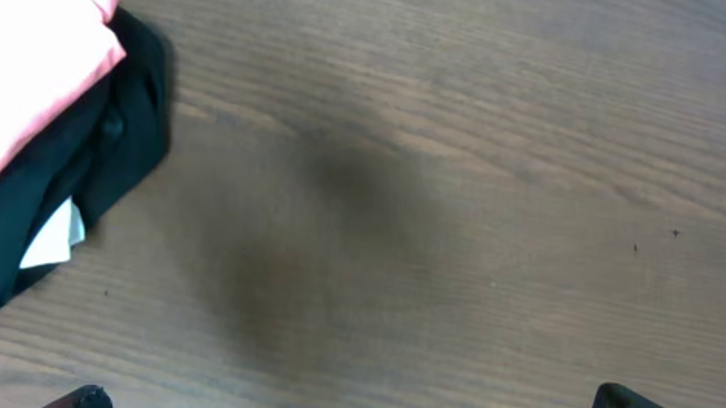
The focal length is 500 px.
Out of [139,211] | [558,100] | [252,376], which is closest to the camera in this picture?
[252,376]

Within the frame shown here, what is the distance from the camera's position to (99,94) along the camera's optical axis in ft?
0.892

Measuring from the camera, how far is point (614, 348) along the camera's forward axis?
13.30 inches

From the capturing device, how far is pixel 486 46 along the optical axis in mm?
417

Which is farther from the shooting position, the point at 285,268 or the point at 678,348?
the point at 678,348

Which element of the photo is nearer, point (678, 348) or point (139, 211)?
point (139, 211)

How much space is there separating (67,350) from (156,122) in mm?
145

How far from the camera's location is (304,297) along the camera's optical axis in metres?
0.313

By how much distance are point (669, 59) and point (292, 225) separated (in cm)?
36.1

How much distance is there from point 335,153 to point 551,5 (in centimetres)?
24.4

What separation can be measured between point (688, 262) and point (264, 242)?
12.14 inches

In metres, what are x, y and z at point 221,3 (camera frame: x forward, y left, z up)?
(0.388, 0.109, 0.153)

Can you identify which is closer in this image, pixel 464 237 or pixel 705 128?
pixel 464 237

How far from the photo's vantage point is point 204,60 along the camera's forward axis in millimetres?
366

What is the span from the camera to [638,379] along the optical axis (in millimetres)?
333

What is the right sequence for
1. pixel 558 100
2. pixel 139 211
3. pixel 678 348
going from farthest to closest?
pixel 558 100, pixel 678 348, pixel 139 211

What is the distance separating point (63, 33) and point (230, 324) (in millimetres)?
178

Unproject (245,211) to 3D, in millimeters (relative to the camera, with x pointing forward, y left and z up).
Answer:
(328, 78, -5)

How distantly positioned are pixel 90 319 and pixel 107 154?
98mm

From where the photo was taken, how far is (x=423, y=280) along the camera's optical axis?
1.089 feet

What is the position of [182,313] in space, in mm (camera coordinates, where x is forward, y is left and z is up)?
(296, 110, -67)

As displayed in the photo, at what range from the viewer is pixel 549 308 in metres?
0.340

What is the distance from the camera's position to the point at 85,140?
0.268m
